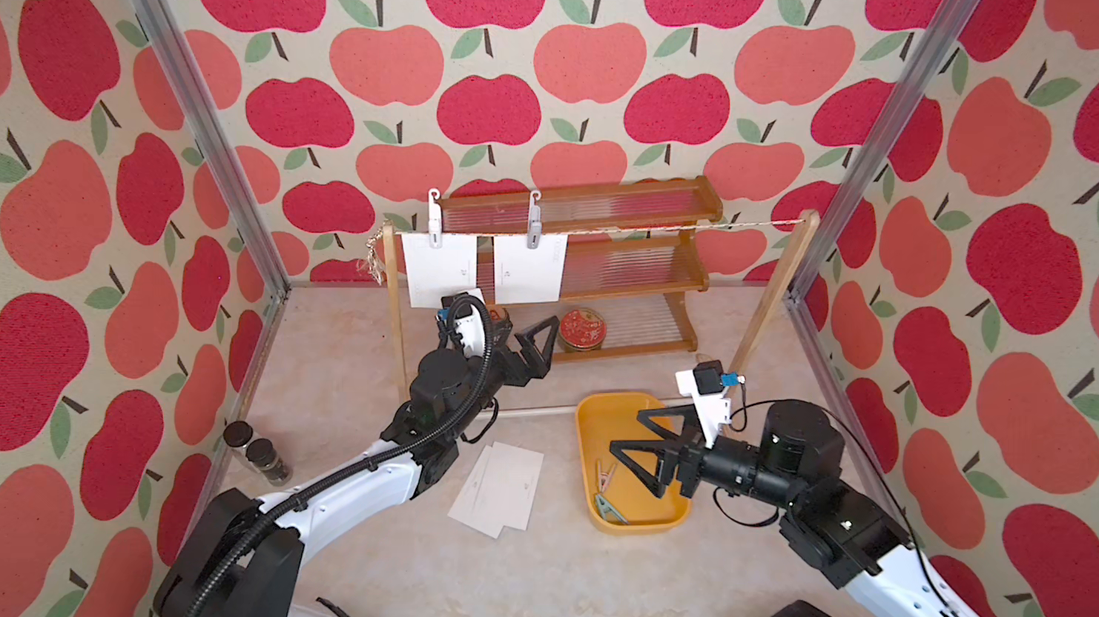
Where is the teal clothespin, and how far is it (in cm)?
(604, 507), 88.7 cm
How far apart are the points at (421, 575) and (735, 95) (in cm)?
96.0
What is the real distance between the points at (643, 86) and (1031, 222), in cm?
58.4
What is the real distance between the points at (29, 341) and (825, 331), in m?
1.354
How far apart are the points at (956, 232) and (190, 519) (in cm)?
132.2
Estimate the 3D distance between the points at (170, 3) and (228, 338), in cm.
56.5
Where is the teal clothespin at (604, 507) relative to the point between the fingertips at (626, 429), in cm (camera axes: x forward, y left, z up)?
20.2, -0.7, -16.3
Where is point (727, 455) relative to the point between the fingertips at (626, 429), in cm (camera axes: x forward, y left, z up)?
-8.3, -9.4, -1.4
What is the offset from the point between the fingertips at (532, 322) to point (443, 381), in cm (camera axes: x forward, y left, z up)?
-17.6, 10.7, -7.0
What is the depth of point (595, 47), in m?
0.897
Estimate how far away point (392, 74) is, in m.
0.917
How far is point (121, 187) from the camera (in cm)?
75.3
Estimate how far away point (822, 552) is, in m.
0.515
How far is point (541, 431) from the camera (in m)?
1.008
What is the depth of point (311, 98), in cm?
94.4
